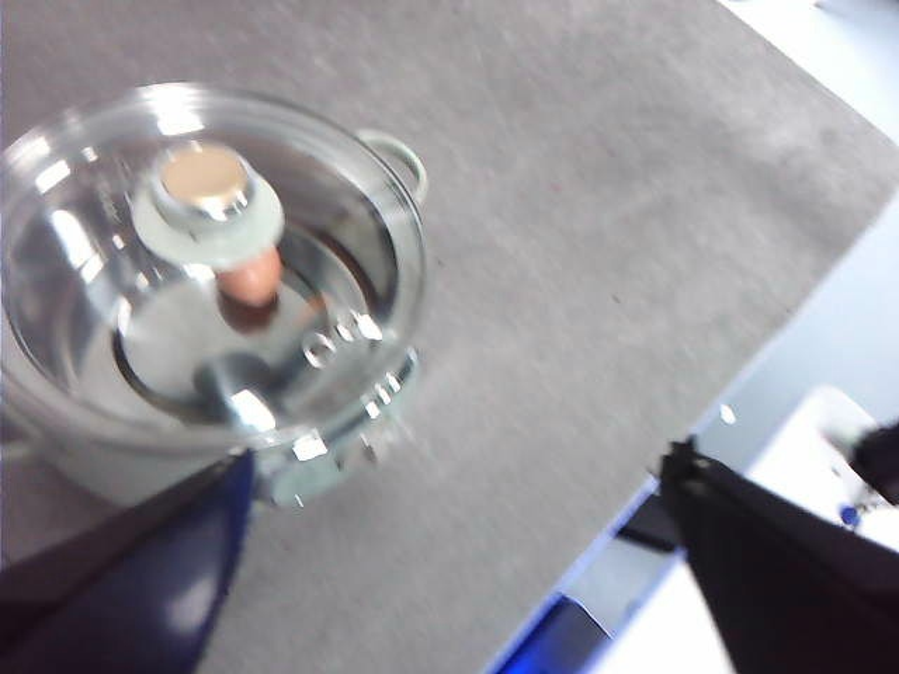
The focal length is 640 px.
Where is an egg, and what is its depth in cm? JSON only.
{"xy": [250, 284], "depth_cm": 36.5}
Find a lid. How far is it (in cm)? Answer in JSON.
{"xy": [151, 202], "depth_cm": 30.6}
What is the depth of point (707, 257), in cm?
64.1
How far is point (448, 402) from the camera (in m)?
0.496
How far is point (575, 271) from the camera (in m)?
0.590
